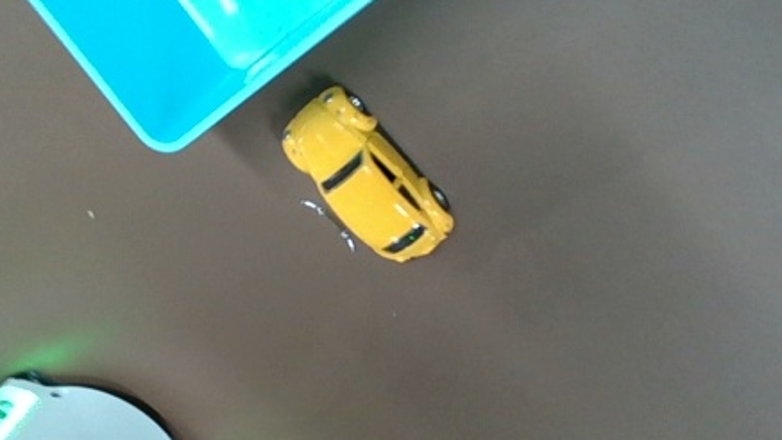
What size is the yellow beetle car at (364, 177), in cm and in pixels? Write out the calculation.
Physical size ≈ 10.3 cm
Edge pixels: (303, 107), (430, 251)
Apparent size = sqrt((430 - 303)^2 + (251 - 107)^2) = 192 px
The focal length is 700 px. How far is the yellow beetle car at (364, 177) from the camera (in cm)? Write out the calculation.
Distance from the camera = focal length * physical size / apparent size = 700 * 10.3 / 192 = 37.6 cm
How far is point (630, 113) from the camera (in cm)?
34.7
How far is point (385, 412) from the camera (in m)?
0.471
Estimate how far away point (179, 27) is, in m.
0.351
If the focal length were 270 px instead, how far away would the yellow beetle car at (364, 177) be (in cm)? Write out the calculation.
Distance from the camera = focal length * physical size / apparent size = 270 * 10.3 / 192 = 14.5 cm
